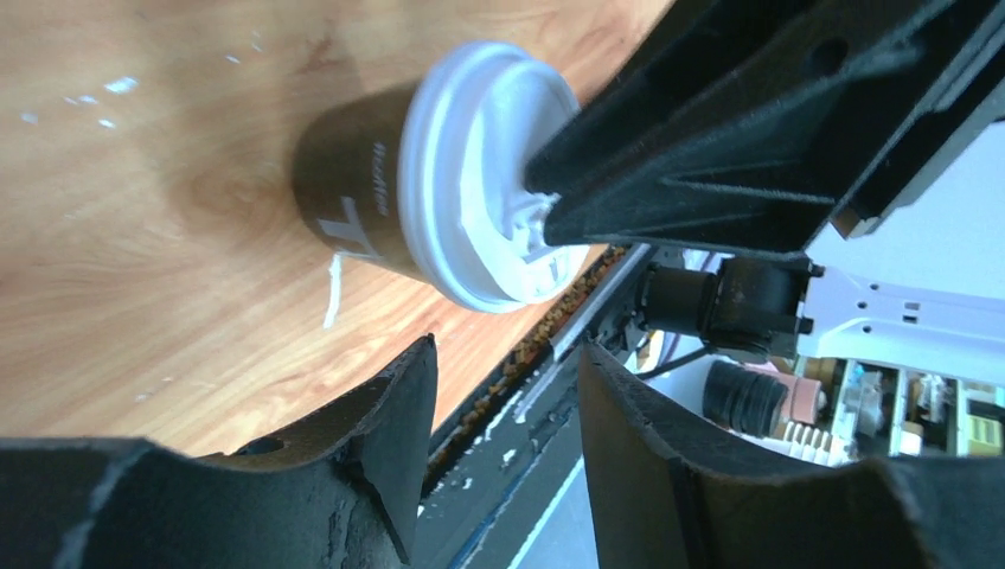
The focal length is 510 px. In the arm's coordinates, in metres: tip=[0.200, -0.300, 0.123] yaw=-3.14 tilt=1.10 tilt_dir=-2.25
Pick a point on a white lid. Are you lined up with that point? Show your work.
White lid: at (493, 103)
Spot straight below the gripper: (297, 305)
Gap right in the picture ≈ 0.000 m
Gap up in the picture ≈ 0.070 m
Picture right, in the arm's axes = (cos(yaw), sin(yaw)) = (cos(-3.14), sin(-3.14)) = (-1.000, -0.002)
Picture up, in the arm's axes = (-sin(yaw), cos(yaw)) = (0.002, -1.000)
Move = gap right · picture right + gap up · picture up = 0.000 · (-1.000, -0.002) + 0.070 · (0.002, -1.000) = (0.000, -0.070) m
Target = tip + move = (0.200, -0.300) + (0.000, -0.070) = (0.200, -0.370) m
Length of the move = √(0.000² + (-0.070)²) = 0.070 m
Lined up (within 0.02 m)? 0.070 ≥ 0.02, so no
